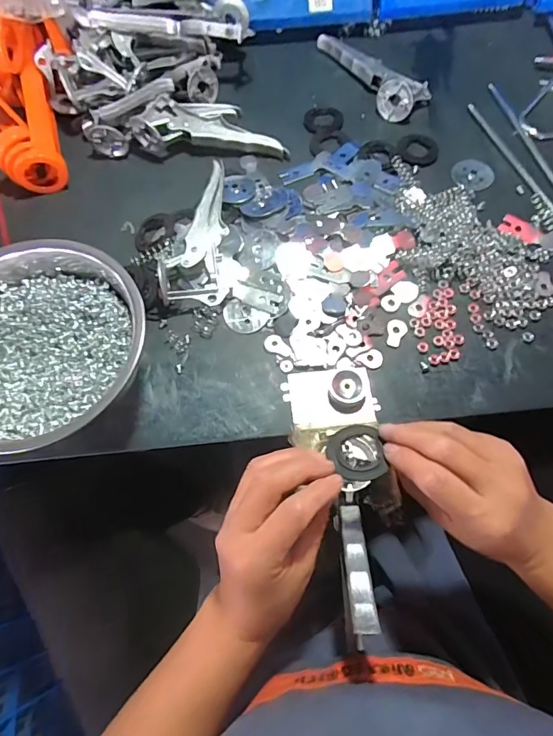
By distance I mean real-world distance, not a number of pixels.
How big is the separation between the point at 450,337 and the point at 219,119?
14.15 inches

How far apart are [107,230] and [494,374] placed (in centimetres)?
42.8

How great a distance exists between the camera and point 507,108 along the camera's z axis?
21.18 inches

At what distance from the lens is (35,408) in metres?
0.37

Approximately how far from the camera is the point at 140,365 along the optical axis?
42.3cm

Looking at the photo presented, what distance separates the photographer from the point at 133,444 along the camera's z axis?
0.39m

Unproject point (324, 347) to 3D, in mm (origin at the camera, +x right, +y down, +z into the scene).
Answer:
(46, -20, 424)

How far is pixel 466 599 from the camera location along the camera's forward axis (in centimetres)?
44.2

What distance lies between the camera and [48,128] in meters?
0.47

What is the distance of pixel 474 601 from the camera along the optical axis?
43.9cm

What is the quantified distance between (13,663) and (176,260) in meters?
0.60

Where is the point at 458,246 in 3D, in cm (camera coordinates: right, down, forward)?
(18.8, -12.5, 45.4)

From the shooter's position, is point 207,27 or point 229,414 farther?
point 207,27

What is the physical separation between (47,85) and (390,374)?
0.52 meters

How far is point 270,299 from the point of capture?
17.28 inches

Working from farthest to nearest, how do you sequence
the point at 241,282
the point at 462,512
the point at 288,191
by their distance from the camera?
the point at 288,191, the point at 241,282, the point at 462,512

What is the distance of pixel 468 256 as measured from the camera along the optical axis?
45.5 centimetres

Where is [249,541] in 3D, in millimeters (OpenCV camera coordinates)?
(-17, 108, 274)

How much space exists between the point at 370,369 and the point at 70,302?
28.5 centimetres

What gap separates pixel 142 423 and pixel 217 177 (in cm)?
27.1

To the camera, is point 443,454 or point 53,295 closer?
point 443,454

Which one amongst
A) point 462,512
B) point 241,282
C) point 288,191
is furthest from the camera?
point 288,191

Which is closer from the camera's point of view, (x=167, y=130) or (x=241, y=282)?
(x=241, y=282)
